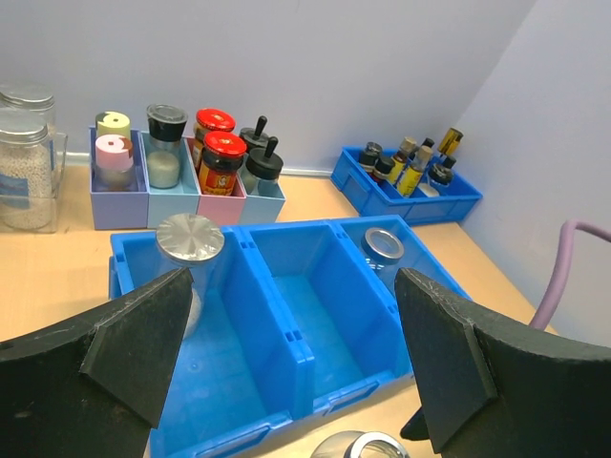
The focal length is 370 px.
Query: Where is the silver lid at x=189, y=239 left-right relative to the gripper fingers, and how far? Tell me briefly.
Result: 11.3 centimeters left, more or less.
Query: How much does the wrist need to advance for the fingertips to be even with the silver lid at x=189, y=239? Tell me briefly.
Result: 15.2 centimeters forward.
